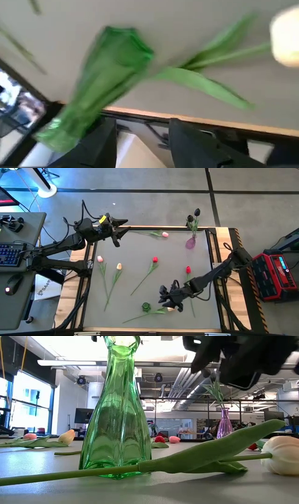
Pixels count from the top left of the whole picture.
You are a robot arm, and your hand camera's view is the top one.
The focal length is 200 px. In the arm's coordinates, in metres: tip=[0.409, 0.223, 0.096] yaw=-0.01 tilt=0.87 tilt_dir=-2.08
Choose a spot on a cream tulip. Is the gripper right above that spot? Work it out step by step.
Cream tulip: at (295, 32)
Spot straight below the gripper: (207, 16)
Gap right in the image ≈ 0.048 m
Gap up in the image ≈ 0.026 m (measured in the arm's xy plane; from this camera angle, the point appears below the landing spot)
Image right, in the arm's axes = (cos(yaw), sin(yaw)) = (cos(-0.01), sin(-0.01)) = (1.000, -0.010)
Image up, in the arm's axes = (-sin(yaw), cos(yaw)) = (0.010, 1.000)
Move = gap right × image right + gap up × image up = 0.048 × (1.000, -0.010) + 0.026 × (0.010, 1.000) = (0.048, 0.026) m
New position = tip + move = (0.409, 0.223) + (0.048, 0.026) = (0.457, 0.249) m
Length of the move = √(0.048² + 0.026²) = 0.055 m
Lined up (within 0.02 m)? 0.055 ≥ 0.02, so no
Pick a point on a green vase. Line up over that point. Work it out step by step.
Green vase: at (106, 74)
Spot straight below the gripper: (207, 16)
Gap right in the image ≈ -0.063 m
Gap up in the image ≈ -0.059 m
Image right, in the arm's axes = (cos(yaw), sin(yaw)) = (cos(-0.01), sin(-0.01)) = (1.000, -0.010)
Image up, in the arm's axes = (-sin(yaw), cos(yaw)) = (0.010, 1.000)
Move = gap right × image right + gap up × image up = -0.063 × (1.000, -0.010) + (-0.059) × (0.010, 1.000) = (-0.064, -0.058) m
New position = tip + move = (0.409, 0.223) + (-0.064, -0.058) = (0.345, 0.165) m
Length of the move = √((-0.064)² + (-0.058)²) = 0.086 m
Lined up already (within 0.02 m)? 0.086 ≥ 0.02, so no
